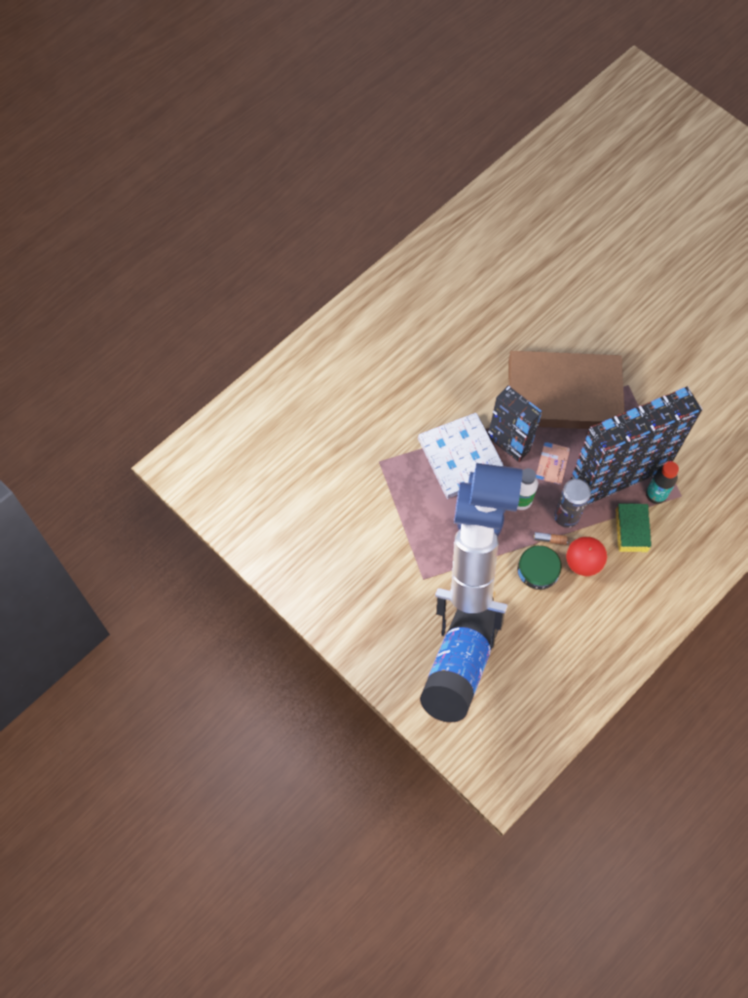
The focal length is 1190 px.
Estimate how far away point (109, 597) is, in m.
3.06
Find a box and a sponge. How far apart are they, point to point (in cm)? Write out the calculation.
Box: pixel (458, 451), depth ≈ 245.4 cm
Sponge: pixel (633, 527), depth ≈ 238.1 cm
Difference in the image plane ≈ 37.9 cm
Depth difference = 245.4 − 238.1 = 7.3 cm
Distance = √(difference in the image plane² + depth difference²) = √(37.9² + 7.3²) = 38.6 cm
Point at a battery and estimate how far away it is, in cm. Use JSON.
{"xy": [550, 538], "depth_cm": 238.7}
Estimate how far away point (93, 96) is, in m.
3.70
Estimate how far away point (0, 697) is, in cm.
277.9
